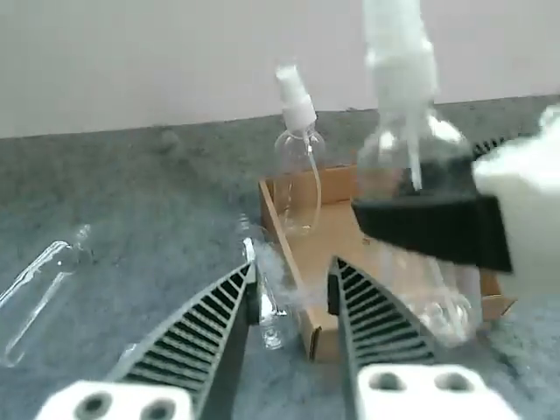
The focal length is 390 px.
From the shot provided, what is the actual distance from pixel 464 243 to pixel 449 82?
47.1 centimetres

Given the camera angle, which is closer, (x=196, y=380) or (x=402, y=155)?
(x=196, y=380)

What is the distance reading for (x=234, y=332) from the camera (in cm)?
10.6

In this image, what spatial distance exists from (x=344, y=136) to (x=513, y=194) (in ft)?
1.231

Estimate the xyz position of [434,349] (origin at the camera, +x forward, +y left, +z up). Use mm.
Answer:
(87, -34, -31)

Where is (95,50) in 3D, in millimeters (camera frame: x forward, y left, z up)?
(410, 190, 164)

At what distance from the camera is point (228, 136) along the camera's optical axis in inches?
18.11

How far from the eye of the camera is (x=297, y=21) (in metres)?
0.429

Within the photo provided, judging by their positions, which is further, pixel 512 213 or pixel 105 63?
pixel 105 63

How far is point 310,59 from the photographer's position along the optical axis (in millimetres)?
458

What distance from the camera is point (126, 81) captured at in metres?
0.435

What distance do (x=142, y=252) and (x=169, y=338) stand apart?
9.89 inches

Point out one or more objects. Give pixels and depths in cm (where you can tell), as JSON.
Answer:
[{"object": "box wall", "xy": [289, 254], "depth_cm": 28.4}, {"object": "topless bottle", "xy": [265, 302]}]

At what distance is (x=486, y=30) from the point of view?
476mm

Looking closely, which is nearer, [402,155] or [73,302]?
[402,155]

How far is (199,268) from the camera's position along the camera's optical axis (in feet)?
1.050

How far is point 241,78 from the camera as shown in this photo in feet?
1.498

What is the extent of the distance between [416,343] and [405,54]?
9.1cm
